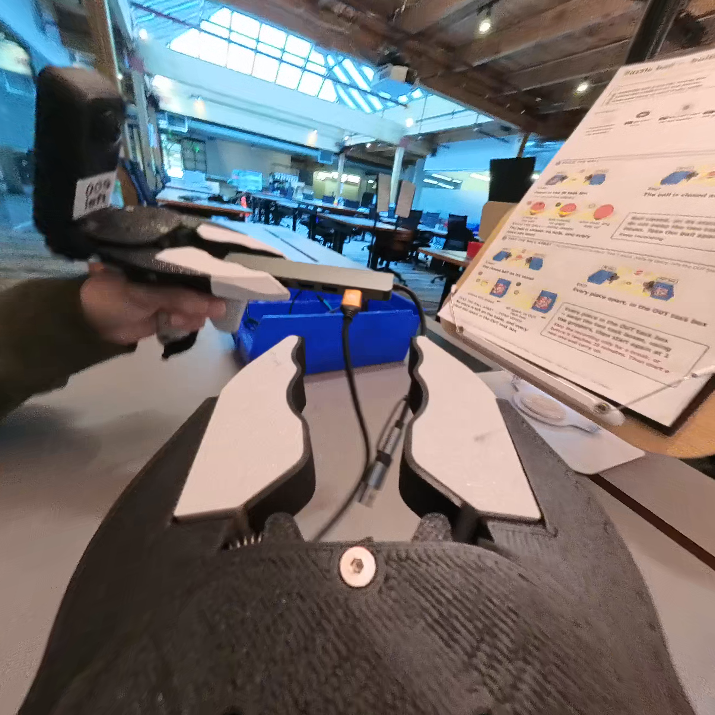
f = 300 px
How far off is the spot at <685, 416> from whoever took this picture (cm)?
26.0 centimetres.
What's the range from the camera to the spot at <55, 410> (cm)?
Somewhere near 31.9 centimetres.
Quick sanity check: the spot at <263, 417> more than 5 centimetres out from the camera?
yep
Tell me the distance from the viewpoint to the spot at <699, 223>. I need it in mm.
Maybe 297 millimetres.
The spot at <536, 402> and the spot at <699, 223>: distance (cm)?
My estimate is 27.2 centimetres.
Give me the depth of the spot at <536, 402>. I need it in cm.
47.0 centimetres or so.
